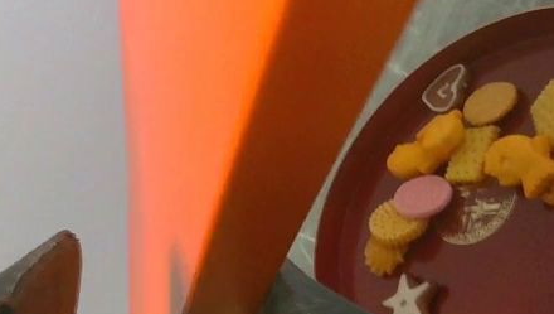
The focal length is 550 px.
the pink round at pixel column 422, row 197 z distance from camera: 0.454 m
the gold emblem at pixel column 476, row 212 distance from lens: 0.426 m
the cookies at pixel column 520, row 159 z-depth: 0.394 m
